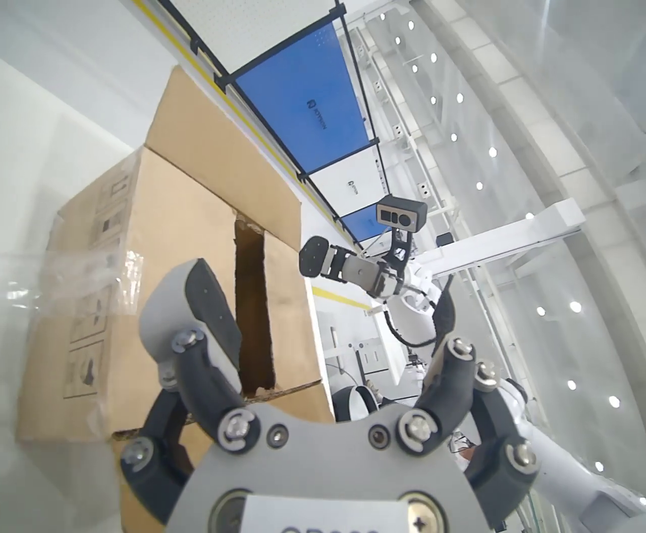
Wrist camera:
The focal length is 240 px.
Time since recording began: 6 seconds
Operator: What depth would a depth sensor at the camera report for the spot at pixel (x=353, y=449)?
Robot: 6.2 centimeters
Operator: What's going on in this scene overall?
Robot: A grey and black gripper is in front of an open cardboard box with clear tape on its side. Another robotic arm is visible beyond it, along with blue and white panels in a black frame. The space is bright and mostly white, with many small lights overhead.
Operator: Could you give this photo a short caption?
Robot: A robot gripper reaches toward a cardboard box in a bright workspace, with another robotic arm nearby.
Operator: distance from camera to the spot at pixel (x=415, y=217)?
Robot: 31.8 centimeters
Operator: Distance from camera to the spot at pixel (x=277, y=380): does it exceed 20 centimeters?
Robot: Yes
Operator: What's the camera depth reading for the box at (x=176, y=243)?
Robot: 21.4 centimeters
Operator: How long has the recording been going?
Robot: 6 seconds
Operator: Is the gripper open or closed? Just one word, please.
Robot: Open
